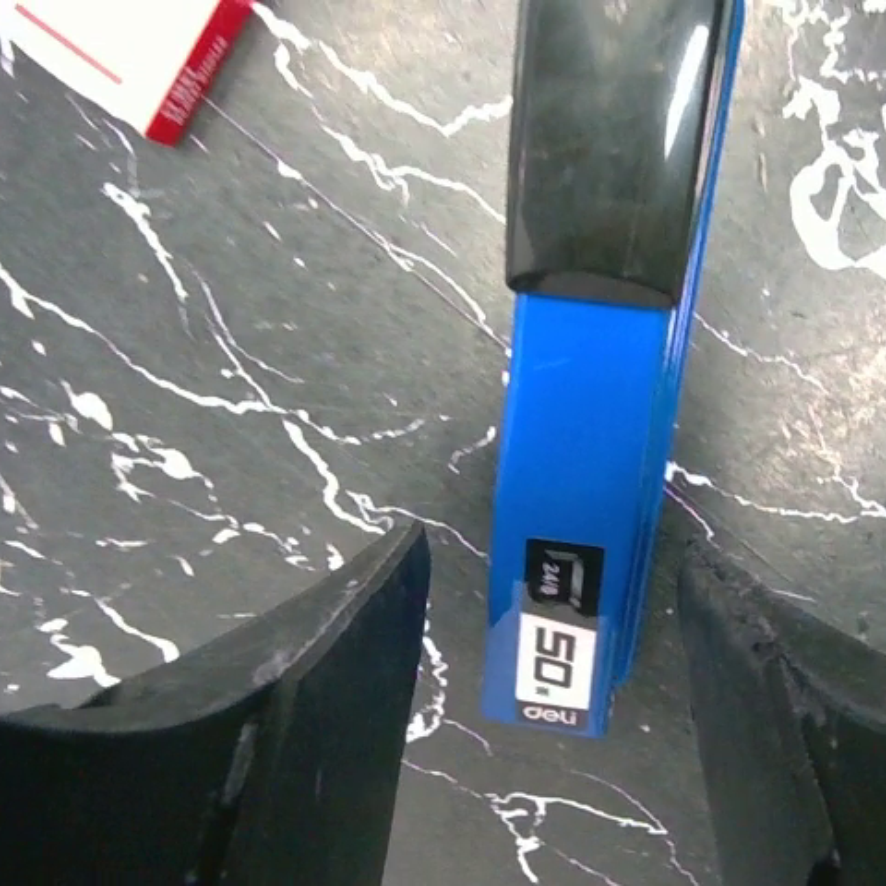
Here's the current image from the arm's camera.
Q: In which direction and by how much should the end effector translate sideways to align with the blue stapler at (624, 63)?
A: 0.4 inches right, approximately.
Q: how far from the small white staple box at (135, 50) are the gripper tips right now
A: The small white staple box is 4.8 inches away.
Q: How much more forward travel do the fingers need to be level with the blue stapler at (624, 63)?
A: 0.7 inches in the pointing direction.
